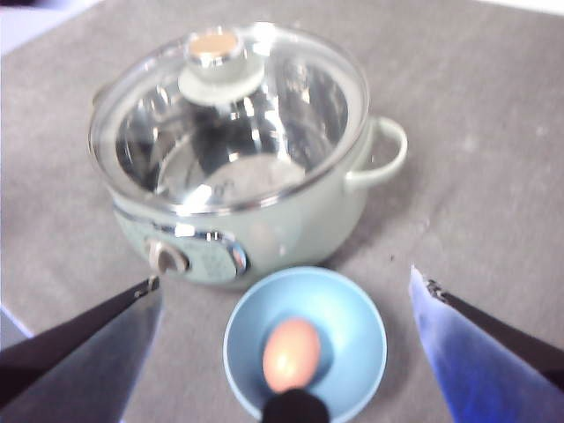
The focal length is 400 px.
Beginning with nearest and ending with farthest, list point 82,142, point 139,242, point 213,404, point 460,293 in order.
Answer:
point 213,404 < point 139,242 < point 460,293 < point 82,142

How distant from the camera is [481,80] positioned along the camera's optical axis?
532 millimetres

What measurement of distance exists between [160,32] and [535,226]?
0.655 meters

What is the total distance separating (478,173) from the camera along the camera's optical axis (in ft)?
1.450

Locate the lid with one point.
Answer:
(232, 119)

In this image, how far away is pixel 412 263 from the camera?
385 mm

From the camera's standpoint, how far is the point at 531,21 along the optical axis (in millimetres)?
600

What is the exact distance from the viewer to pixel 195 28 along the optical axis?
70.4cm

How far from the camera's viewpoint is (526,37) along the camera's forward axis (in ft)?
1.899

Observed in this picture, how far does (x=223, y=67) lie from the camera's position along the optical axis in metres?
0.312

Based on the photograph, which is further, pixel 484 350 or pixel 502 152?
pixel 502 152

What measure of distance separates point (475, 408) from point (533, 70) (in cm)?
60.6

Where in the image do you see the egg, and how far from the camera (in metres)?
(291,353), 0.307 metres

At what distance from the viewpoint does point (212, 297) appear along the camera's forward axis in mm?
384

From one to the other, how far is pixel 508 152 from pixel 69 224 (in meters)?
0.507

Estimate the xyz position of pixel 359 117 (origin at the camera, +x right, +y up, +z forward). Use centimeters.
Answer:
(5.7, 7.5, 32.3)

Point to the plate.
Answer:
[357, 330]

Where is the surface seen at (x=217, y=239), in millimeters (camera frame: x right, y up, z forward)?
(-53, -21, 291)

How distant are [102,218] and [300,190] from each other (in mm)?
282

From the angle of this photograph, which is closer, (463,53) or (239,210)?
(239,210)
